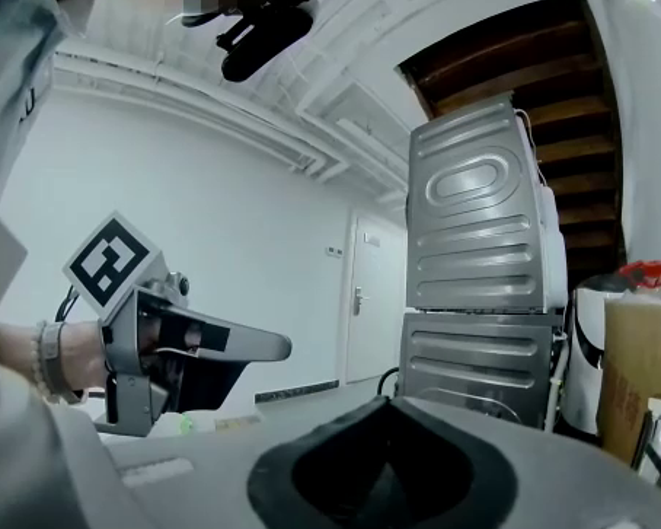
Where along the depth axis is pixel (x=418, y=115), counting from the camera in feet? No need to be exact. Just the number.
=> 5
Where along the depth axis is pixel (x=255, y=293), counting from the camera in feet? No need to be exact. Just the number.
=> 6
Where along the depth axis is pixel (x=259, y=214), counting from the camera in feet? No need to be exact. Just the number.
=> 7
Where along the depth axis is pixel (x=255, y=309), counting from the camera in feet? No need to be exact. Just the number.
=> 6
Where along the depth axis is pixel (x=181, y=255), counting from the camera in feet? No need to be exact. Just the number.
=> 5
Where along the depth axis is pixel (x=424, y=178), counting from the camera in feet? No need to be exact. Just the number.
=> 3
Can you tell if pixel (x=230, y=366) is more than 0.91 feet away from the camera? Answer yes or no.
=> No
